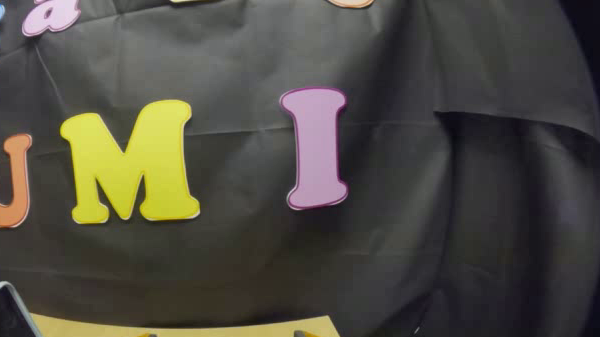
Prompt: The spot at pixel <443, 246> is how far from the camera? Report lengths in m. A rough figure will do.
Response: Around 0.94m.

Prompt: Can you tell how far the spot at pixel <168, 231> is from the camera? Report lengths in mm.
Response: Around 692mm.

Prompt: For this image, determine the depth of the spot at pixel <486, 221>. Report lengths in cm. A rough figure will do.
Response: Around 81cm.

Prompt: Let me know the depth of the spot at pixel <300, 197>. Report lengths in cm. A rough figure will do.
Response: Around 74cm.

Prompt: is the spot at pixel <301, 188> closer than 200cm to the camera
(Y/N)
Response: Y.

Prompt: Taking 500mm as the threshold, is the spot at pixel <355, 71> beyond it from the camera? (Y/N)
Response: Y.

